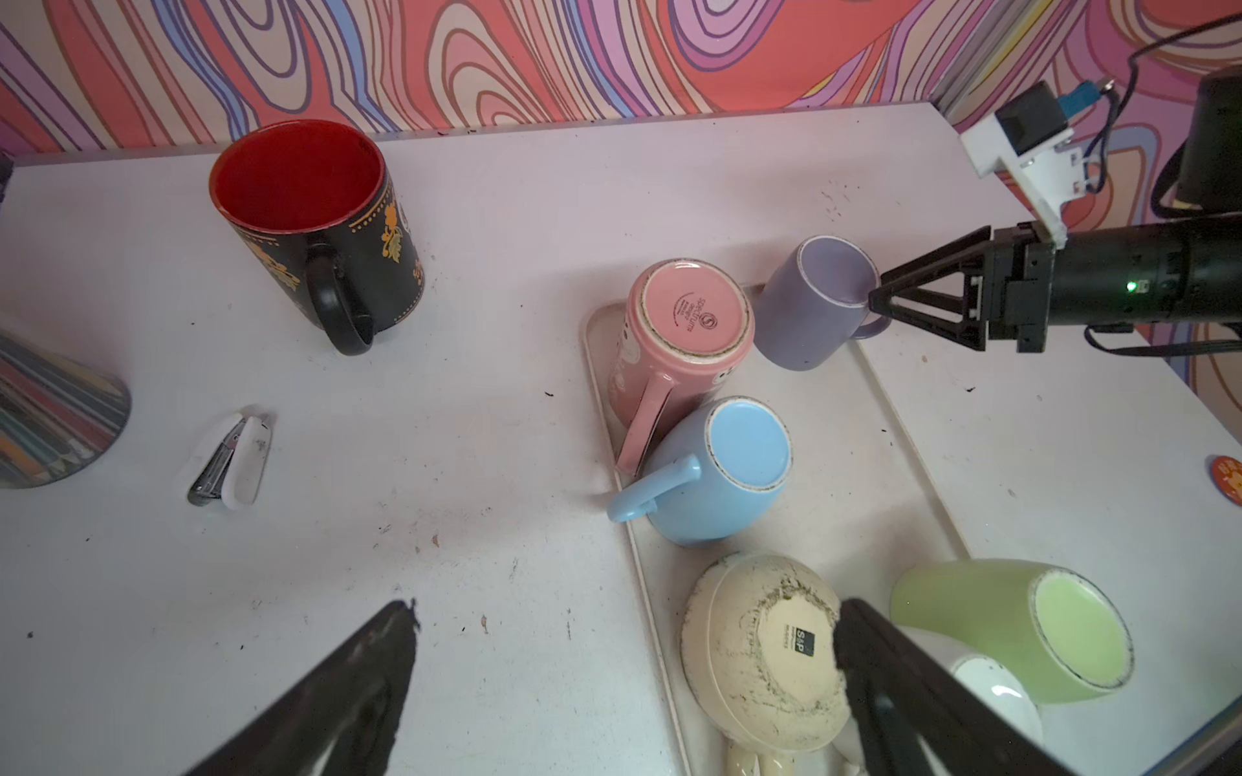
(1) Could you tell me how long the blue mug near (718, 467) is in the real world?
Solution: about 11.6 cm
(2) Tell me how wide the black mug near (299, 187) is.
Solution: about 10.1 cm
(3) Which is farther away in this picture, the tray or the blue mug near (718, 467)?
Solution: the tray
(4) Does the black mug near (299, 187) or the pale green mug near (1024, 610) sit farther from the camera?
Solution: the black mug
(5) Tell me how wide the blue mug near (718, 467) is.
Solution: about 7.2 cm
